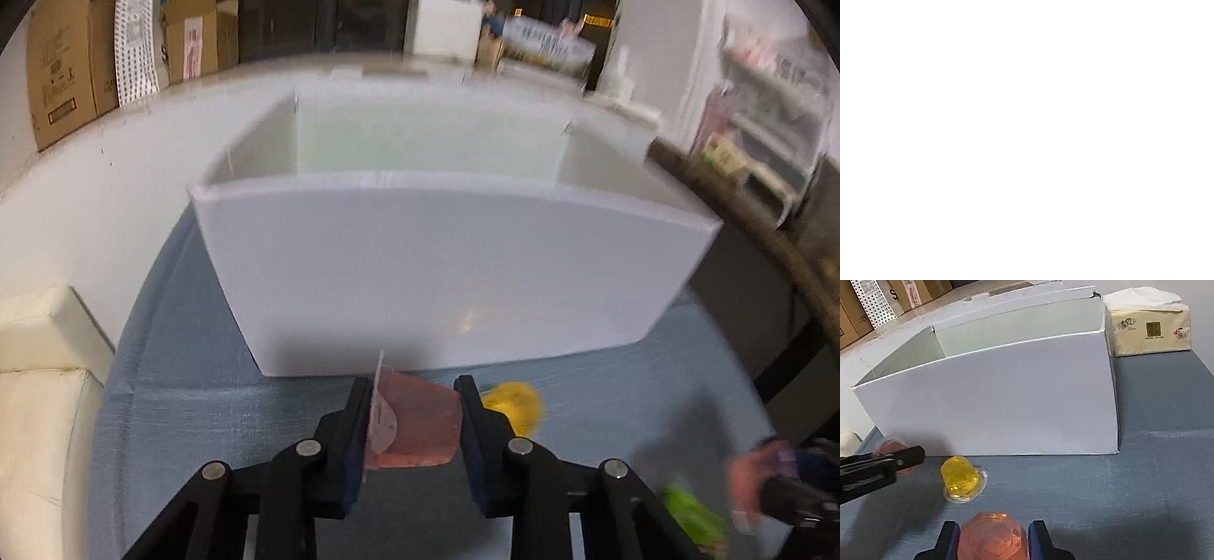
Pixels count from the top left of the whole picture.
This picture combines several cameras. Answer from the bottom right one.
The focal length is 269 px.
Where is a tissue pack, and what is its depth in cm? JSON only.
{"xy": [1149, 327], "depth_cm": 30.8}
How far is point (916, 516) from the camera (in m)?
0.267
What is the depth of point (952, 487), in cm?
26.4
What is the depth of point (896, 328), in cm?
56.1
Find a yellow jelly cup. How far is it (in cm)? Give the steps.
Location: (961, 484)
Opposite edges: (940, 468), (979, 494)
Size in pixels = sqrt((979 - 940)^2 + (494 - 468)^2) = 47 px
Physical size ≈ 4.7 cm
Depth = focal length * physical size / size in pixels = 269 * 4.7 / 47 = 26.9 cm
